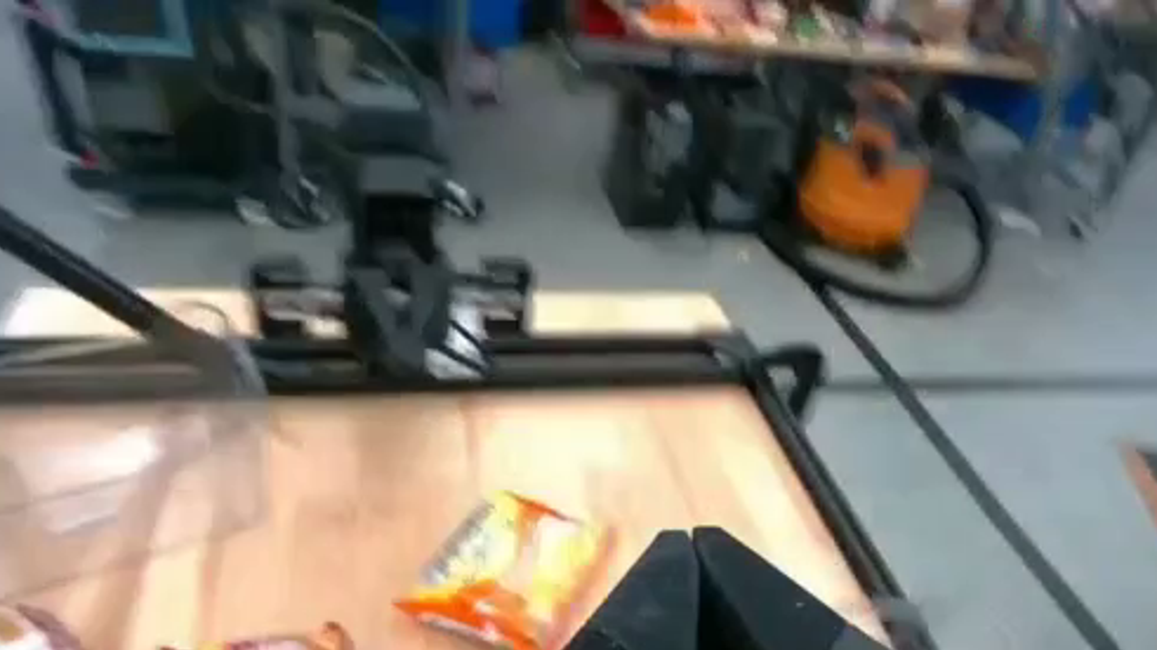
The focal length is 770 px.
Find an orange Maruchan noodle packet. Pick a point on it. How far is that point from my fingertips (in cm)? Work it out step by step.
Where the fingertips would meet: at (686, 557), depth: about 10.9 cm
Orange Maruchan noodle packet: at (510, 568), depth: about 53.2 cm
Forward = object depth - fingertip depth = 53.2 - 10.9 = 42.3 cm
Right of the fingertips: about -8.2 cm
Down from the fingertips: about 8.0 cm
Total distance = sqrt(forward^2 + right^2 + down^2) = sqrt(42.3^2 + (-8.2)^2 + 8.0^2) = 43.8 cm
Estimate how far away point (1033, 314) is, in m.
2.88
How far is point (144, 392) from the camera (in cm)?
64.9
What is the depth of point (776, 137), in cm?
286.0
